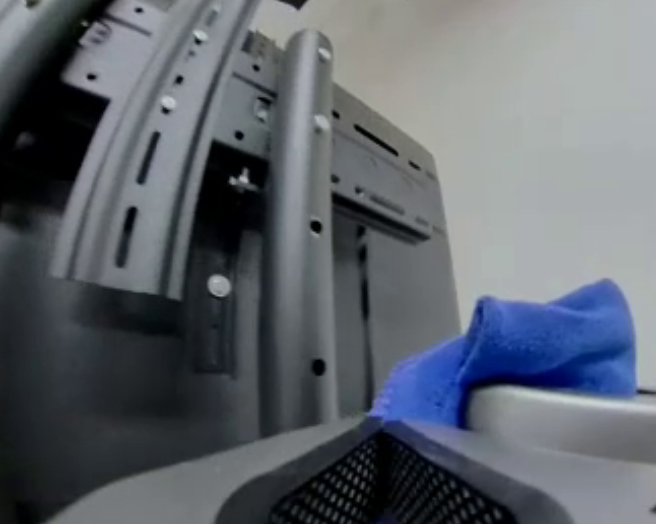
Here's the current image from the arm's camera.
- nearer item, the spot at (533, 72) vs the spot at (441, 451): the spot at (441, 451)
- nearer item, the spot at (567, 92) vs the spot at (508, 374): the spot at (508, 374)
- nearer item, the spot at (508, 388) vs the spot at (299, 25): the spot at (508, 388)
